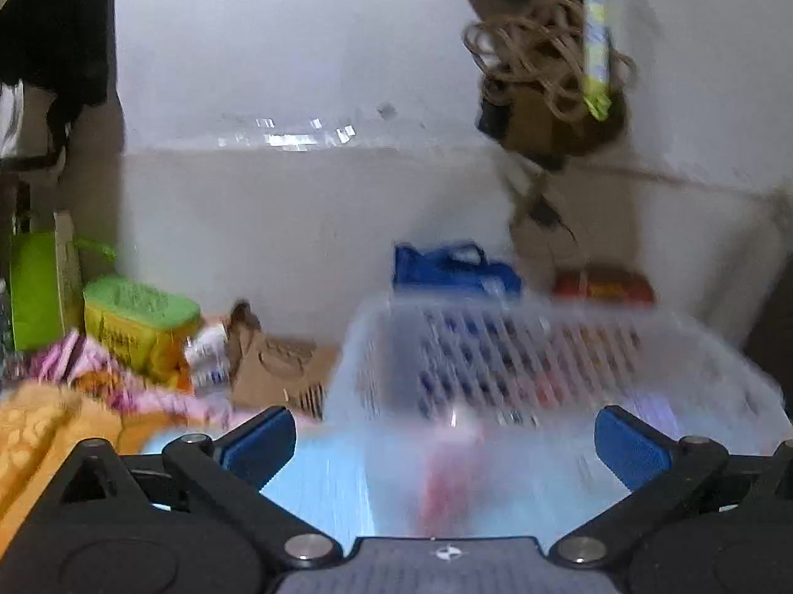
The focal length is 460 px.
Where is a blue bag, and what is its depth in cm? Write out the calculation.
Pixel: (453, 266)
Edge pixels: (393, 262), (515, 271)
Apparent span = √((515 − 393)² + (271 − 262)²) = 122 px
True span ≈ 25.8 cm
Depth = focal length × true span ÷ apparent span = 460 × 25.8 ÷ 122 = 97.3 cm
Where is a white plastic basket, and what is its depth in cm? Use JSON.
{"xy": [691, 361], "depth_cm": 34.8}
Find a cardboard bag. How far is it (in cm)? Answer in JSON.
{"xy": [277, 370], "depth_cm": 96.4}
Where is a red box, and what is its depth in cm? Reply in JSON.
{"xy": [602, 286], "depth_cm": 106.8}
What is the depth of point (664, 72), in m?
0.91
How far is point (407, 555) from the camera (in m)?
0.06
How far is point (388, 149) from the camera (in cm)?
91.5
